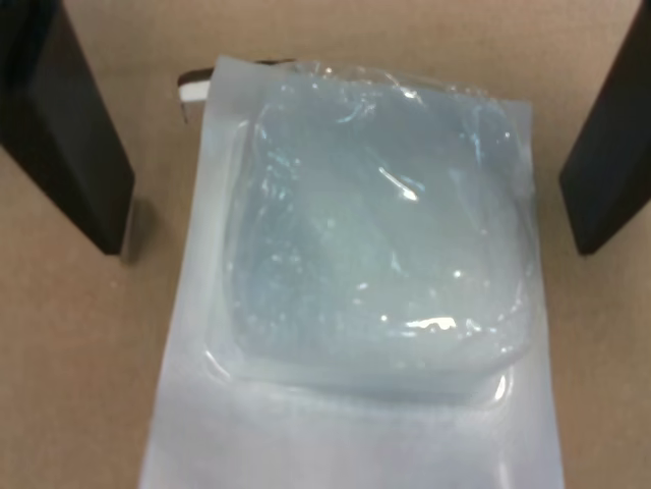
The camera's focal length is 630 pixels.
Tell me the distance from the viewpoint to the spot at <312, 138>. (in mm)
Roughly 110 mm.
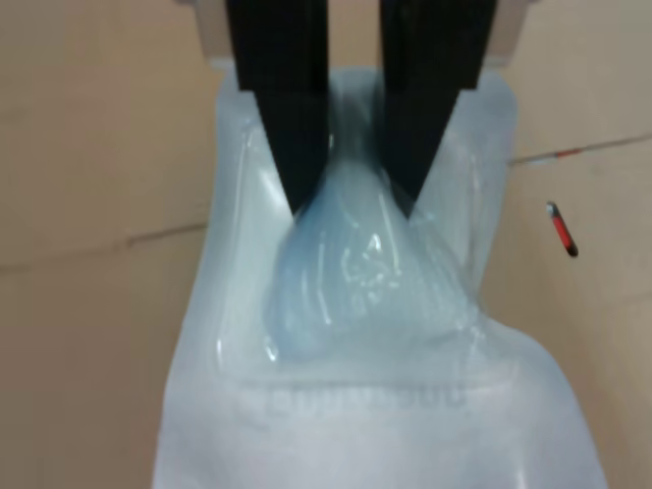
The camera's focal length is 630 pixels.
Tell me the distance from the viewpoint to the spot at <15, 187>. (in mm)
Roughly 275 mm.
